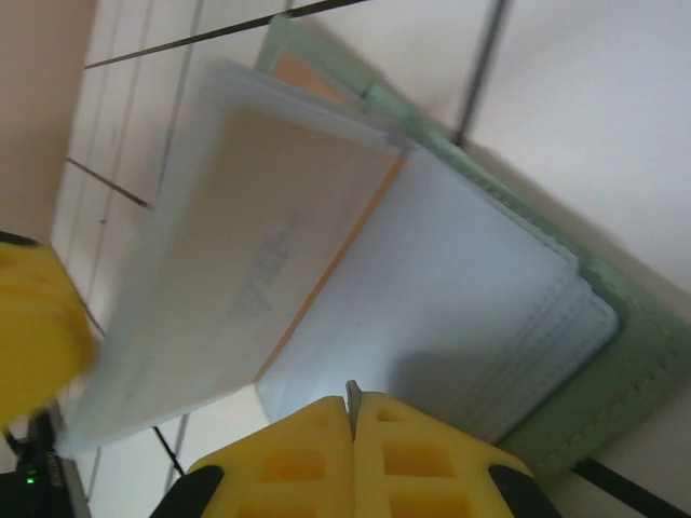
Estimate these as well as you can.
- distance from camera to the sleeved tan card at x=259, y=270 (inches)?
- The depth is 3.7 inches.
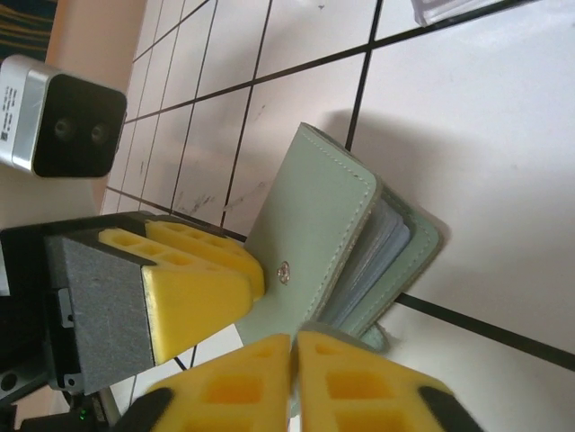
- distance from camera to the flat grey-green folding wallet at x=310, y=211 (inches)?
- The depth is 5.0 inches.
